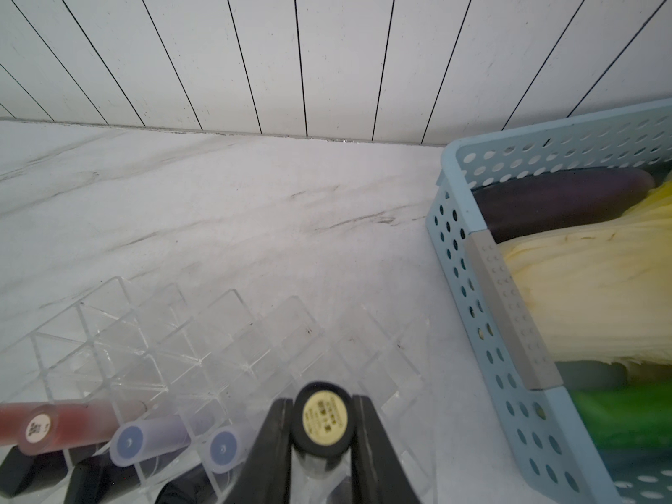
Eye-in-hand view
Relative to the camera, is the glossy black lipstick tube seen at (323, 421) farther off than the spot at (497, 286)? Format: JSON
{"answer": false}
From the camera's point of view, is the spot at (91, 76) or the spot at (270, 457) farther away? Format: JSON
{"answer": "spot at (91, 76)"}
Find the distance between the spot at (127, 41) and the camera. (in centimetres) Format: JSON
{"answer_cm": 26}
how far away is the spot at (613, 229) from the camera in this shot
(in centimetres) Format: JSON
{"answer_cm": 18}
Which is the closer of the two, the spot at (245, 364) or the spot at (557, 331)? Format: JSON
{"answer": "spot at (557, 331)"}
How far from the spot at (613, 229) is the spot at (91, 76)? (in centimetres) Format: JSON
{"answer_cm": 48}
